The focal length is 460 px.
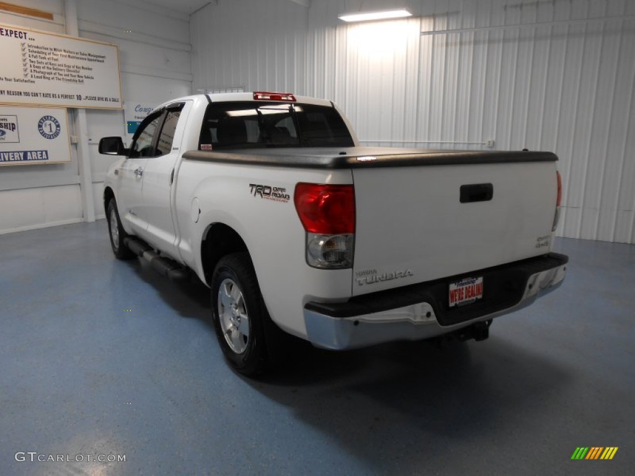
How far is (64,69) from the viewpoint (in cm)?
812

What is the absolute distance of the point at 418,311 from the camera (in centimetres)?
215

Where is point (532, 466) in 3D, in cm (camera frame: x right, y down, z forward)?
(99, 106, 212)

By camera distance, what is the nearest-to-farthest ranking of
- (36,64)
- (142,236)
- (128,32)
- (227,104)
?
(227,104) < (142,236) < (36,64) < (128,32)

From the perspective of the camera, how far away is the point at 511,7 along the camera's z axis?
7023mm

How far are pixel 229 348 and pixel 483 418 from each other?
160cm

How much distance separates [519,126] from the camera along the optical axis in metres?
7.34

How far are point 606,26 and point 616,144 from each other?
1.66m

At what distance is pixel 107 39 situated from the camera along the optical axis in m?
9.05

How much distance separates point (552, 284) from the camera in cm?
274

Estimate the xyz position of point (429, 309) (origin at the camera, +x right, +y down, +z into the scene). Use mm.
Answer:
(532, 340, 2180)

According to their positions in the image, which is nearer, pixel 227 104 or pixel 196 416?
pixel 196 416

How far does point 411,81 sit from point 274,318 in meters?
6.83

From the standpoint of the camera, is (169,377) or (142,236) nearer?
(169,377)

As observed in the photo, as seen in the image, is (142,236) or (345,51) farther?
(345,51)

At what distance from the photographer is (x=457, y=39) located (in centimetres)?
757

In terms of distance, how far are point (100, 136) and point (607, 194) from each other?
9031mm

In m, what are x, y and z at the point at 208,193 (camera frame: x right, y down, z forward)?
(-0.69, -0.28, 2.90)

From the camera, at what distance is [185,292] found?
4.61 meters

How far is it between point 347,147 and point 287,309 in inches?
91.0

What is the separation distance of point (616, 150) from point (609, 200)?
74 cm

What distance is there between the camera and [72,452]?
225cm

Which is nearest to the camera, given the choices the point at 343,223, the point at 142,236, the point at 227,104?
the point at 343,223
